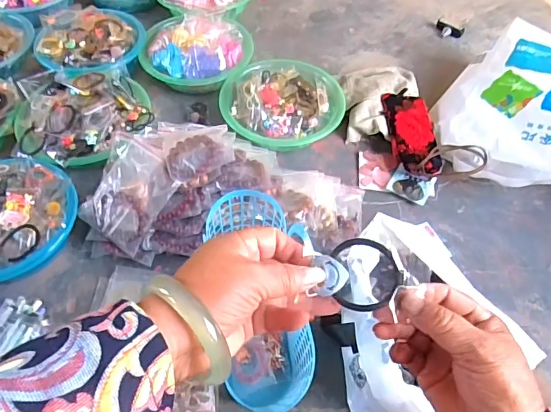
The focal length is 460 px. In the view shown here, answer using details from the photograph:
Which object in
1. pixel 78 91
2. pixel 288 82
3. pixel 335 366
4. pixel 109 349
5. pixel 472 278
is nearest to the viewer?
pixel 109 349

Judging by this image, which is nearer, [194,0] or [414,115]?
[414,115]

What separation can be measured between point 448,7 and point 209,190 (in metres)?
0.913

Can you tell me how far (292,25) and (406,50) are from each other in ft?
0.955

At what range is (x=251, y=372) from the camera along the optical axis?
25.28 inches

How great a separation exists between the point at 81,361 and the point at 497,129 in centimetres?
85.0

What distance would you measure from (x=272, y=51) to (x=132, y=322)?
98.7 centimetres

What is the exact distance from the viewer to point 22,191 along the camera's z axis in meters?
0.740

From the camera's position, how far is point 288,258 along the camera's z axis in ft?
1.075

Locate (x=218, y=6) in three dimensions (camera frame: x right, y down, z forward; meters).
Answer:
(-0.130, -0.458, 1.061)

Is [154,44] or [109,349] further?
[154,44]

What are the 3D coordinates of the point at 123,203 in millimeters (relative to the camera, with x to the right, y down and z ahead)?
(-239, -5, 729)

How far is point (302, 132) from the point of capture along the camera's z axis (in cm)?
89.3

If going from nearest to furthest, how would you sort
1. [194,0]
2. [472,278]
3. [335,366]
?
[335,366], [472,278], [194,0]

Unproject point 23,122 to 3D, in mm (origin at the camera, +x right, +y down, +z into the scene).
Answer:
(-455, -151, 836)

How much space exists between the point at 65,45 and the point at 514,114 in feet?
2.927

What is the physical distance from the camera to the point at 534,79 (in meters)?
0.877

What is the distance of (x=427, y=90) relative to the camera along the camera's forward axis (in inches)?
41.34

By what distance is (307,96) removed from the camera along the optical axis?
93.2cm

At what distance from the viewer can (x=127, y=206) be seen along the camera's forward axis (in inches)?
28.60

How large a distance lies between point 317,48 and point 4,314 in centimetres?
86.1

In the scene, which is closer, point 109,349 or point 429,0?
point 109,349

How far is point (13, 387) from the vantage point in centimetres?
21.4
